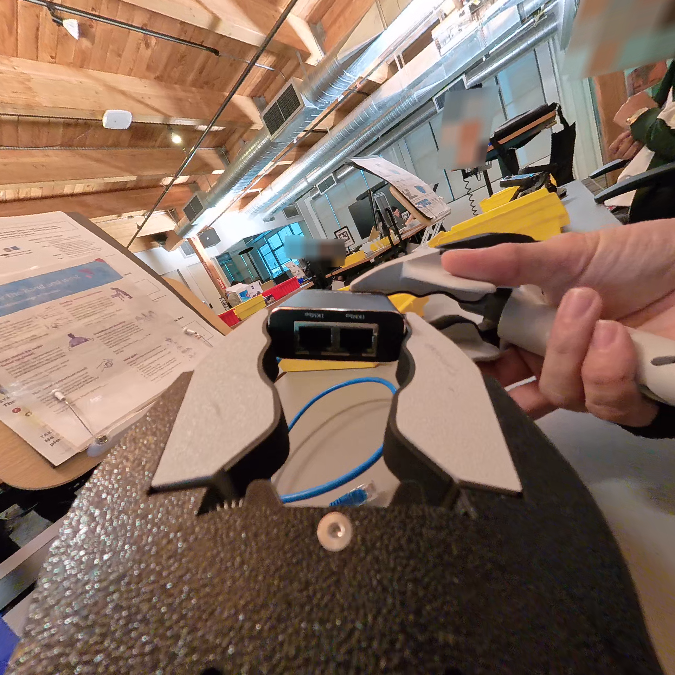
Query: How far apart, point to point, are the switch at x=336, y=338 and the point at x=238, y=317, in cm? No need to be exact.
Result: 209 centimeters.
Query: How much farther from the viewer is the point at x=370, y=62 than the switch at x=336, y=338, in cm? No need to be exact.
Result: 304 centimeters.
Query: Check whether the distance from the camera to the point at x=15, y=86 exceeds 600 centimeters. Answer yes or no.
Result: No.
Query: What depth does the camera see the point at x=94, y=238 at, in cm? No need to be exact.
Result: 54 centimeters.
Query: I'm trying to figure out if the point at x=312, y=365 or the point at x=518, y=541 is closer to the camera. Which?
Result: The point at x=518, y=541.
